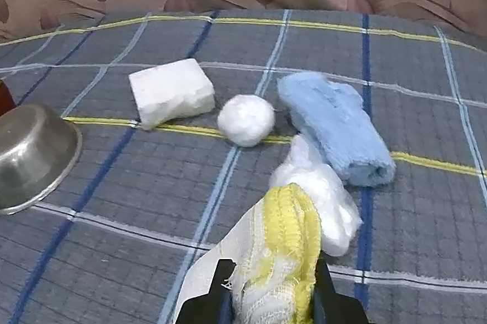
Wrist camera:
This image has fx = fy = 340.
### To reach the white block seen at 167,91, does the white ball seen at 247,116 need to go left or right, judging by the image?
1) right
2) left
2

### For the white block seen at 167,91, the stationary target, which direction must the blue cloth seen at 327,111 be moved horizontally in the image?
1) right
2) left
2

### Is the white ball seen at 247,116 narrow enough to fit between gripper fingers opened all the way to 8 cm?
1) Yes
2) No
1

